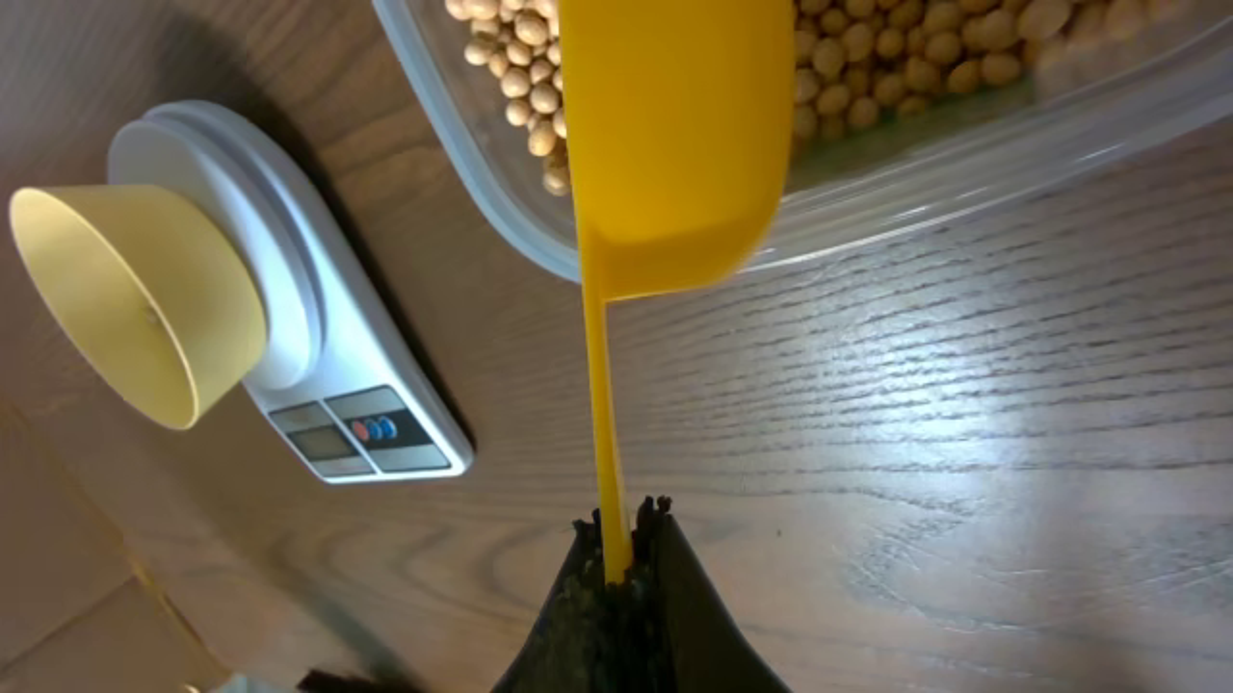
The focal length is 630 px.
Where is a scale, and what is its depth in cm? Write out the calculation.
Pixel: (336, 384)
Endpoints: (159, 106), (405, 479)
Apparent span = sqrt((405 - 159)^2 + (479 - 106)^2) = 447 px
Physical span: about 21.5 cm
Depth = focal length * physical span / apparent span = 630 * 21.5 / 447 = 30.3 cm
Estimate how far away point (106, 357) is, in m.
0.32
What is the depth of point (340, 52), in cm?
24.7
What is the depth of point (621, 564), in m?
0.08
